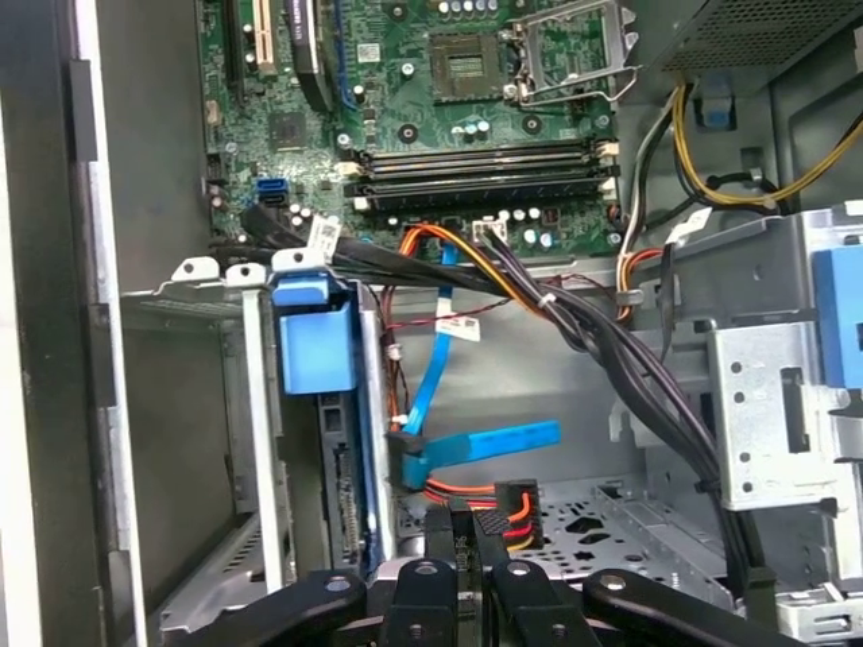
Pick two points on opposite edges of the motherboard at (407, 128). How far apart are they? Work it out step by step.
Actual size ≈ 24.3 cm
Edges: (206, 128), (614, 128)
Size in pixels = 614 - 206 = 408 px
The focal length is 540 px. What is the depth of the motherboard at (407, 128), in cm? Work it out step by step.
Distance = focal length · actual size / size in pixels = 540 · 24.3 / 408 = 32.2 cm
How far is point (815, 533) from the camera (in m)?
0.18
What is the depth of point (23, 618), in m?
0.16
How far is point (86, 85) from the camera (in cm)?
16.4
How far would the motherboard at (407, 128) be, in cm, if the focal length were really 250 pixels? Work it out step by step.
Distance = focal length · actual size / size in pixels = 250 · 24.3 / 408 = 14.9 cm
